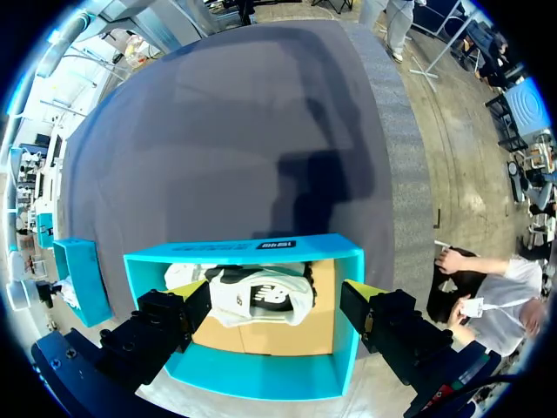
pixel (184, 315) distance from viewpoint:
72 mm
nearest pick (pixel (192, 205), pixel (375, 300)):
pixel (375, 300)
pixel (162, 297) or pixel (318, 177) farther away:
pixel (318, 177)
depth at pixel (127, 196):
387 mm
depth reading for pixel (335, 111):
325 mm
